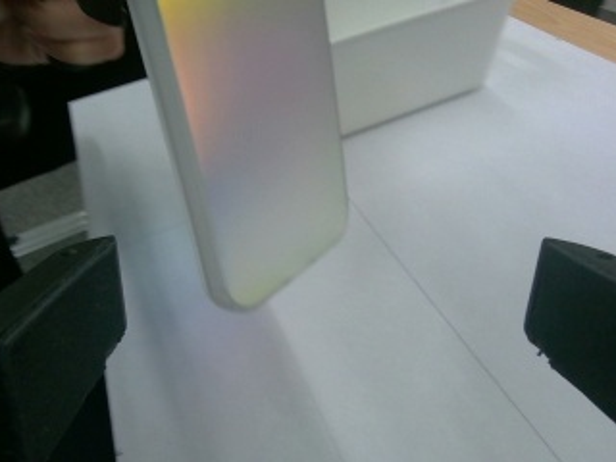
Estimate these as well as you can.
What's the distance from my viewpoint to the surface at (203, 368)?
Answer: 24.9 centimeters.
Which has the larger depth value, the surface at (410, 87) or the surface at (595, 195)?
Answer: The surface at (410, 87).
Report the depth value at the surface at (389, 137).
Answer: 37.1 centimeters.
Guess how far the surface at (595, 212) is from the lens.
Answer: 29.7 centimeters.
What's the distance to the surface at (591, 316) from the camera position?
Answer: 8.0 centimeters.
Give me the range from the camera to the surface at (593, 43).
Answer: 46.7 centimeters.
